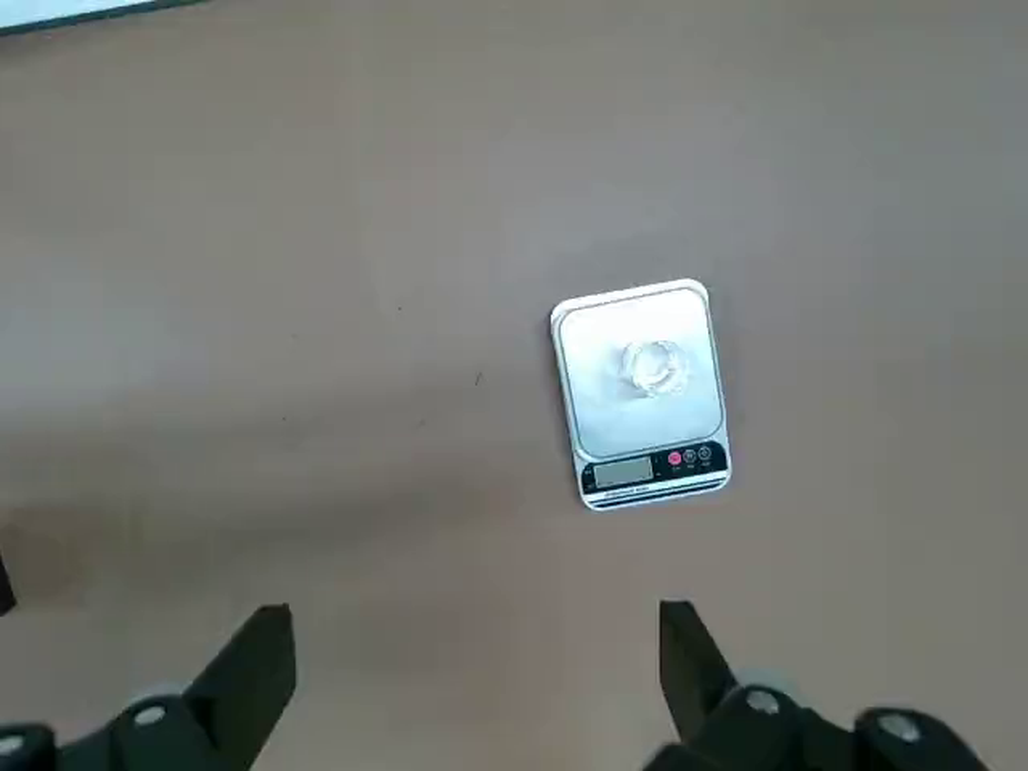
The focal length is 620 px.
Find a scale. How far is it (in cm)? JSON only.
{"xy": [636, 357], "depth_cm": 56.2}
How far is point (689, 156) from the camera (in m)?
0.576
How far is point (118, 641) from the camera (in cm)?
62.7
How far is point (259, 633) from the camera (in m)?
0.124
